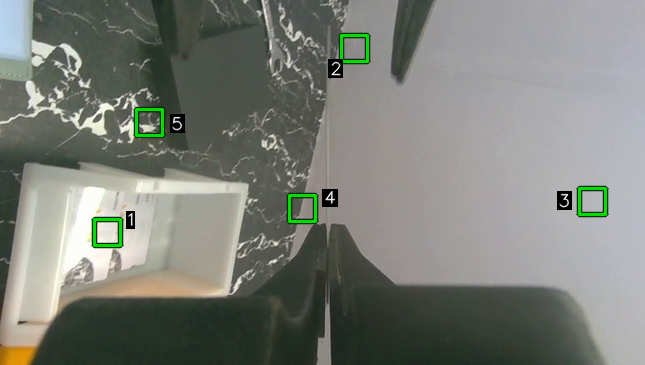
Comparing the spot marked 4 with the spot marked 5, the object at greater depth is the spot marked 4.
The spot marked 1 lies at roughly 333 mm from the camera.
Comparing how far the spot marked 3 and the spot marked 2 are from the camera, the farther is the spot marked 2.
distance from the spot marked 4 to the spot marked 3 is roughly 497 mm
